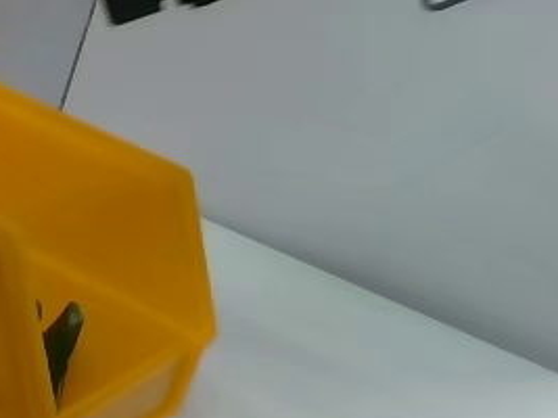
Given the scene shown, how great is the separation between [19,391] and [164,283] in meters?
0.13

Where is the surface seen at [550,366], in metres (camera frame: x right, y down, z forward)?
(0.182, 0.106, 0.862)

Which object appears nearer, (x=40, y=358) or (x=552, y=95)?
(x=40, y=358)

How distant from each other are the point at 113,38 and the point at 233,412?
0.35m

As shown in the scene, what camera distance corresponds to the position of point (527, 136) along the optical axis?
836 mm

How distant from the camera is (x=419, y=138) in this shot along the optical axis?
85.1 centimetres

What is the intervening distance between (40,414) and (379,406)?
1.022 feet

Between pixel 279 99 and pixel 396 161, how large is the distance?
9.0cm

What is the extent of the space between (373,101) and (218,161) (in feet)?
0.38

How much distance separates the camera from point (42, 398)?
40.8 cm

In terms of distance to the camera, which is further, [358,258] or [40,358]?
[358,258]

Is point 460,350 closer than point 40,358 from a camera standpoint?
No

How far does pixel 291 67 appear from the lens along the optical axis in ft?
2.81

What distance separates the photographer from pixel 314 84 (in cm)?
85.7

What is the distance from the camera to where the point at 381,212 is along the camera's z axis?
0.87m

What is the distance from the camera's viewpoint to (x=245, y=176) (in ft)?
2.89

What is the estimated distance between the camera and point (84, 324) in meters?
0.54

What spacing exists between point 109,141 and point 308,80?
13.47 inches

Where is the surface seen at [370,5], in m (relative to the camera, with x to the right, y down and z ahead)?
(0.060, -0.134, 0.837)

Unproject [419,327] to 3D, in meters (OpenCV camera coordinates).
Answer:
(0.091, 0.077, 0.833)

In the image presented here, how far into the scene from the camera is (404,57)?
2.757 feet
